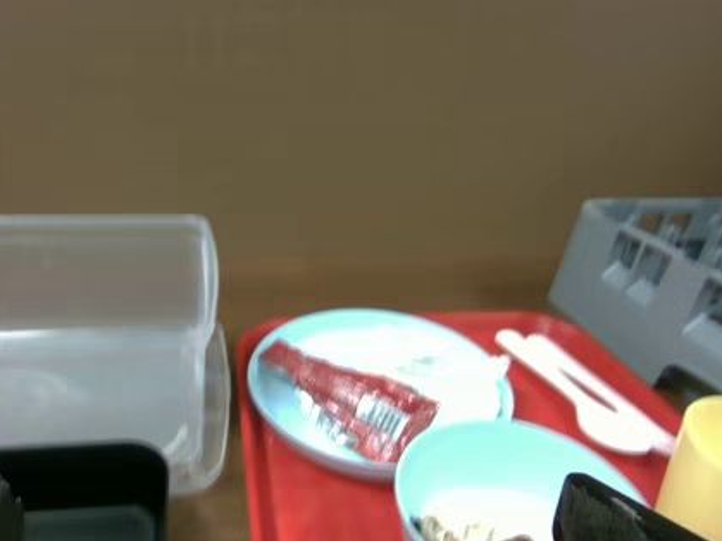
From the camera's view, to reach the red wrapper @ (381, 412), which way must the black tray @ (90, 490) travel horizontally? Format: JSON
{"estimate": "right"}
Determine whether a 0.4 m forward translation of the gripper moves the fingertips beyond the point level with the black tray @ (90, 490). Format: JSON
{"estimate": true}
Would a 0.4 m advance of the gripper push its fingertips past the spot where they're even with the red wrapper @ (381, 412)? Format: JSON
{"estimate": true}
